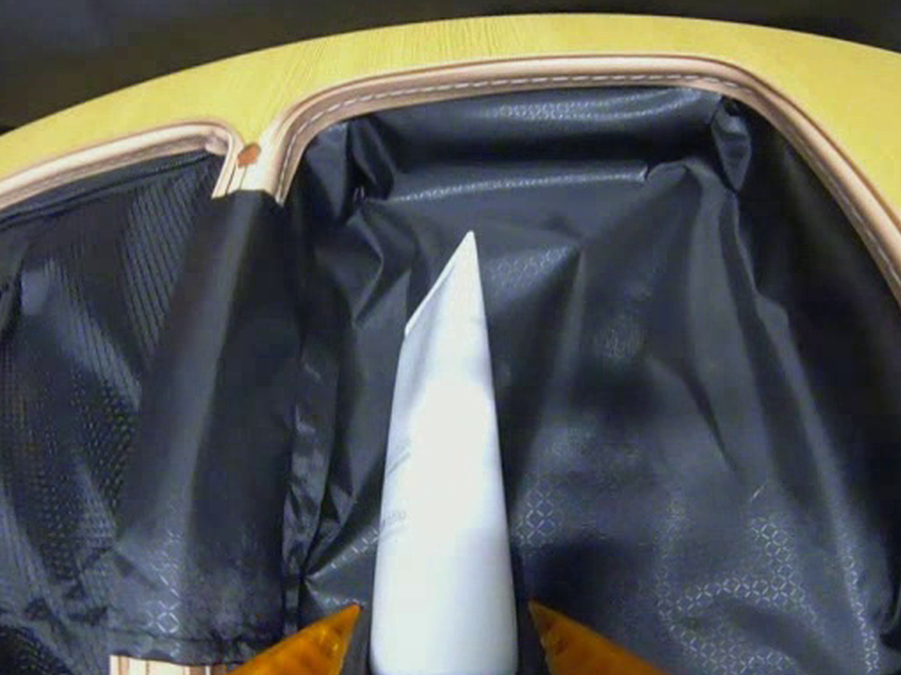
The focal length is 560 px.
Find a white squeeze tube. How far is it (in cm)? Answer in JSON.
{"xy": [442, 631], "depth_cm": 11.6}
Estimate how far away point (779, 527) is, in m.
0.15
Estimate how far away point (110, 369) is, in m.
0.17
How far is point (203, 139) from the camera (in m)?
0.20
